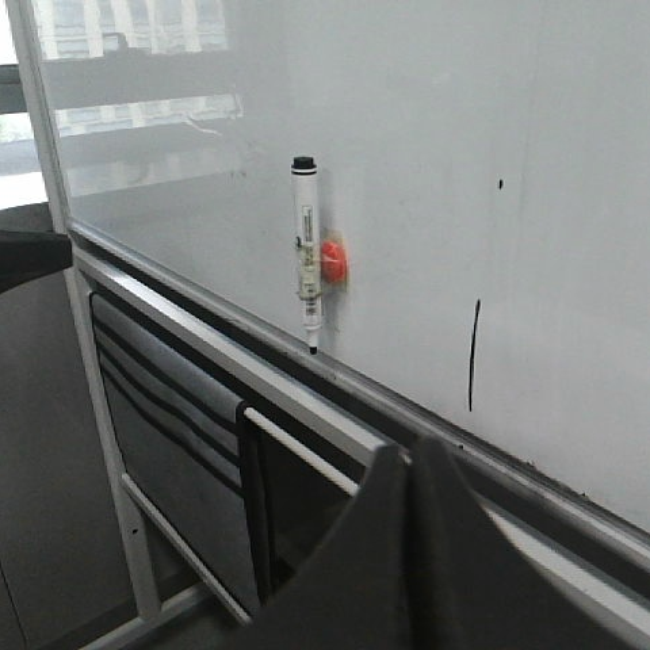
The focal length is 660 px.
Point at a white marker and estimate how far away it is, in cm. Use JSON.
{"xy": [305, 186], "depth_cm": 40.9}
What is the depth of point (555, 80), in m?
0.284
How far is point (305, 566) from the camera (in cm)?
7.6
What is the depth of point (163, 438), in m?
0.819
